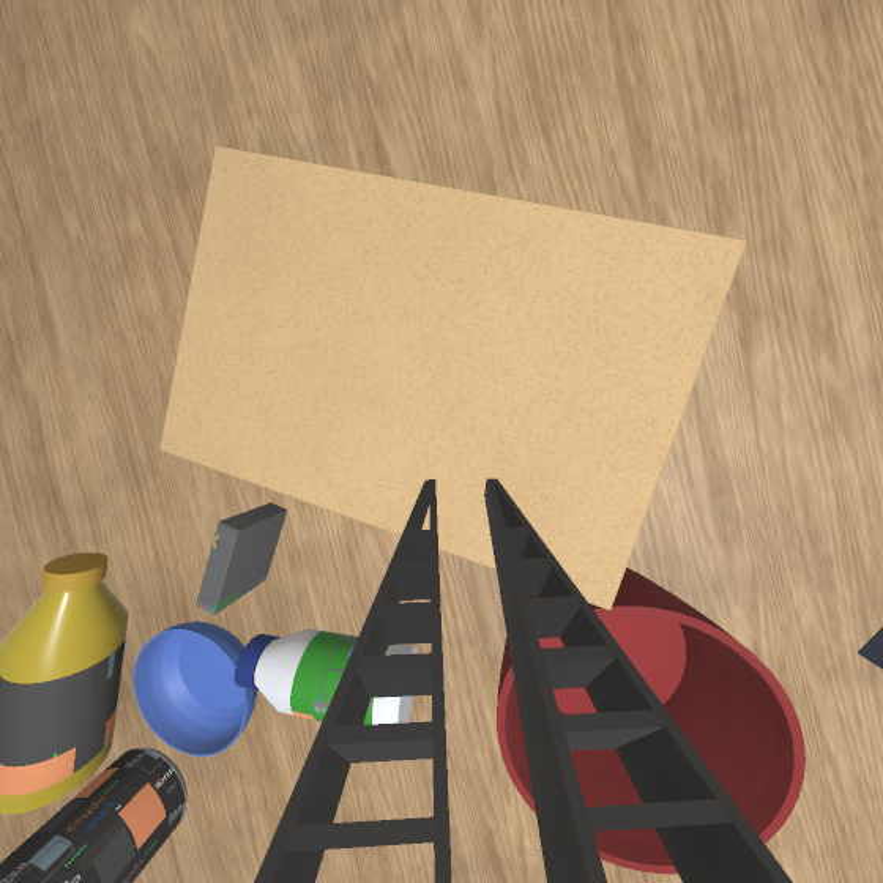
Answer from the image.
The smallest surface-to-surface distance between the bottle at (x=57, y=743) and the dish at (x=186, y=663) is 2.2 cm.
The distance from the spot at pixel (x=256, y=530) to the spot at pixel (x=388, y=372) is 14.7 cm.
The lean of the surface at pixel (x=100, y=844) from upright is 0 degrees.
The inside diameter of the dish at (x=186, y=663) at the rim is 9.2 cm.
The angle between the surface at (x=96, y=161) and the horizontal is 0 degrees.
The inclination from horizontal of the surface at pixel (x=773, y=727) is 86 degrees.
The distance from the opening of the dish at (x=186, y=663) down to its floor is 2.2 cm.
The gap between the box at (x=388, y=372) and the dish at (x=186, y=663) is 14.0 cm.
